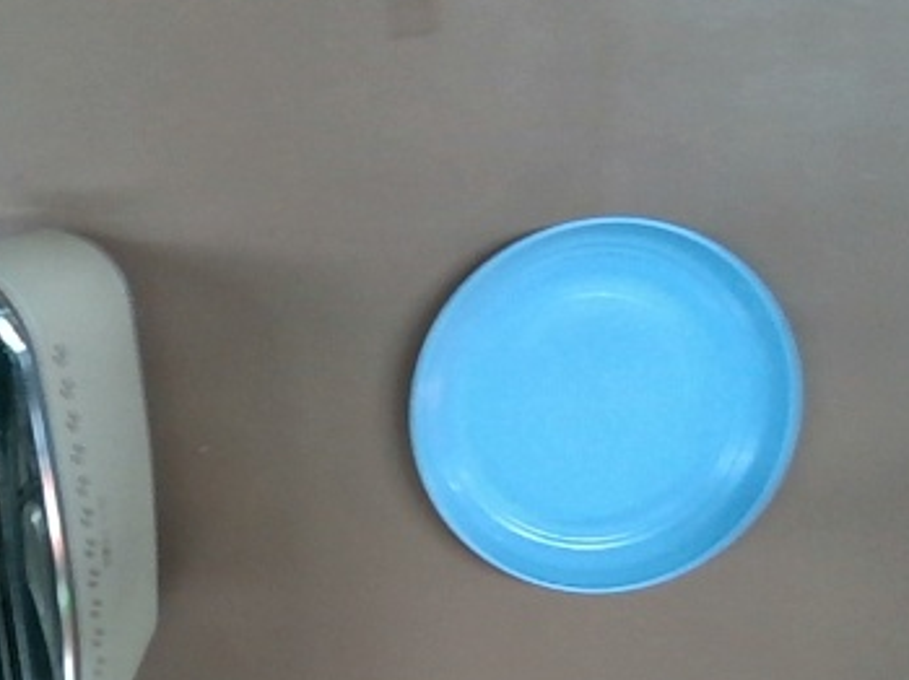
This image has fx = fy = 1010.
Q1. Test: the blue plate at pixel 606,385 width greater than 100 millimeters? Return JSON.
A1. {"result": true}

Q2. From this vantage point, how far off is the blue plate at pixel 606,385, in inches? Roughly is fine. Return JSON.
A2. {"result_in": 21}

